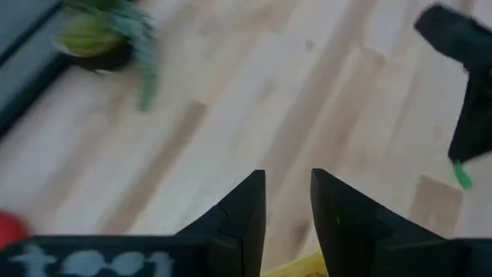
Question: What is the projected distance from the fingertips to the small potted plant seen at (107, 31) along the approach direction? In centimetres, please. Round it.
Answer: 28 cm along the approach axis.

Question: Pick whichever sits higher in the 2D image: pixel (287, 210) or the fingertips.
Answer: The fingertips are higher in the 2D image.

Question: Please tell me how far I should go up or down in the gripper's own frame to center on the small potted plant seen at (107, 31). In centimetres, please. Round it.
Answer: Go 5 cm up.

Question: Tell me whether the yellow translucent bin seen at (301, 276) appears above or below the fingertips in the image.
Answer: In the image, the yellow translucent bin seen at (301, 276) is below the fingertips.

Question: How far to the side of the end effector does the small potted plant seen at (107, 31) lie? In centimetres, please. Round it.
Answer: I'd say 21 cm left.

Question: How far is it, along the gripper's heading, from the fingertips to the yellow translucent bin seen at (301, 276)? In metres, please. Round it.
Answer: Close to 0.13 m.

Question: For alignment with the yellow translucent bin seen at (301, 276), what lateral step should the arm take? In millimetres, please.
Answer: 27 mm right or so.

